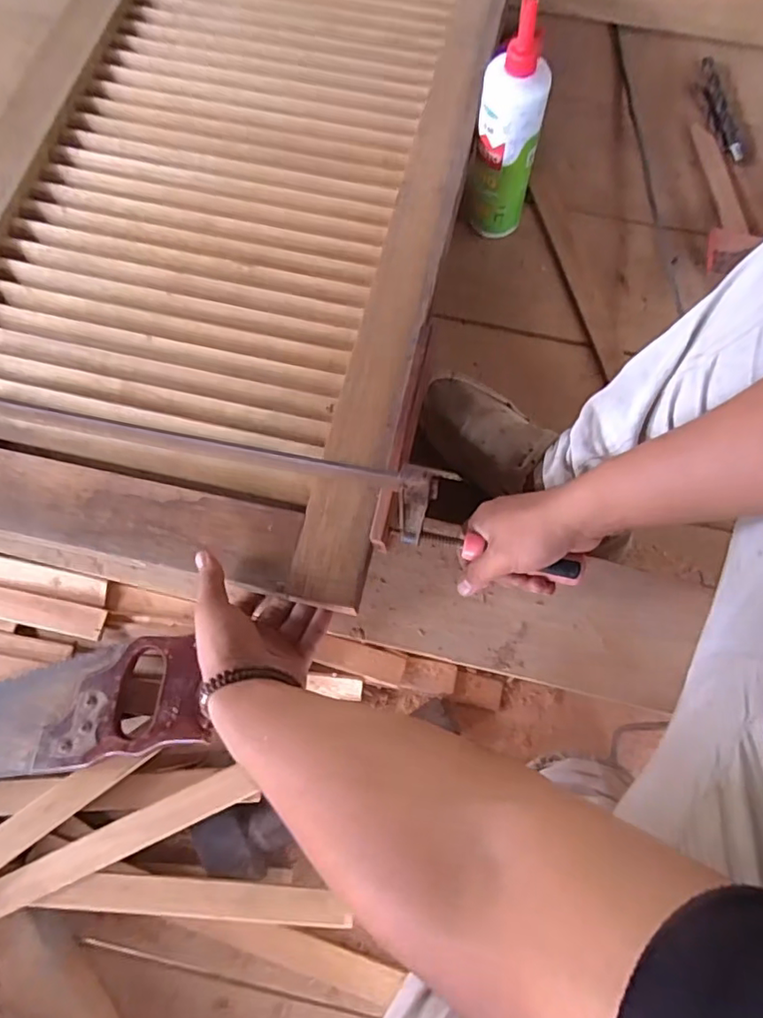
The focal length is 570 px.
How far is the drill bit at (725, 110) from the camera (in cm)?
79.2
